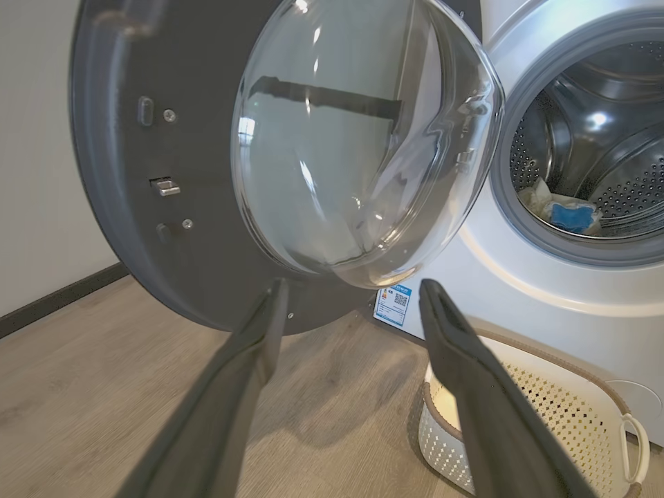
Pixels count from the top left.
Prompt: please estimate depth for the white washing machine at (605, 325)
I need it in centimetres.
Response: Somewhere near 50.0 centimetres.

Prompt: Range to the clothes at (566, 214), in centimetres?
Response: I'd estimate 59.6 centimetres.

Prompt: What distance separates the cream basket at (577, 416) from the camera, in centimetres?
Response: Maybe 53.4 centimetres.

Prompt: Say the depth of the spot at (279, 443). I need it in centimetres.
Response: About 58.1 centimetres from the camera.

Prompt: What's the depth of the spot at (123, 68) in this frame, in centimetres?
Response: I'd say 17.9 centimetres.

